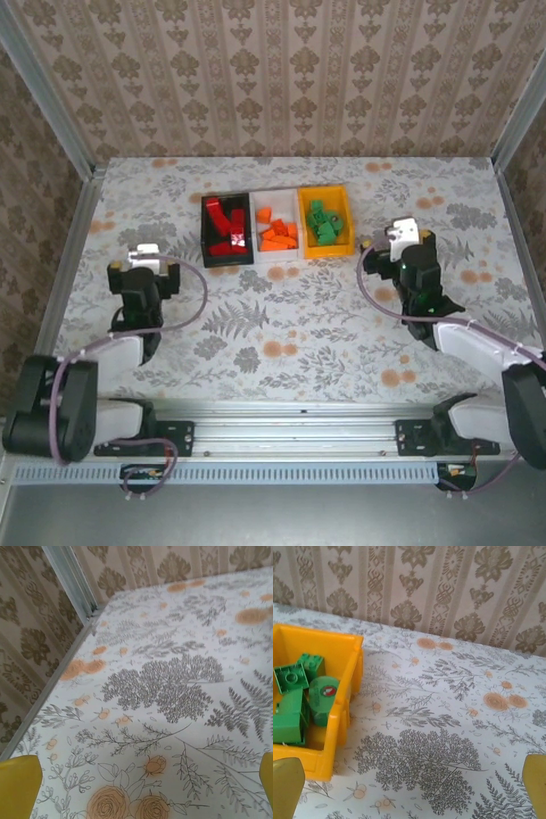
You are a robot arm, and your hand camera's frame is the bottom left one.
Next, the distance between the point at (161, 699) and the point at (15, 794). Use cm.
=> Close to 19.5 cm.
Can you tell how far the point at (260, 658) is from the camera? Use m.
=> Around 0.255 m.
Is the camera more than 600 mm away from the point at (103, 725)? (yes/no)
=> no
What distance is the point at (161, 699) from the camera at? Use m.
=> Looks like 0.259 m.
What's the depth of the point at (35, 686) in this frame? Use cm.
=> Around 40.9 cm.
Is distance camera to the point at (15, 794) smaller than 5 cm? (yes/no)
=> no
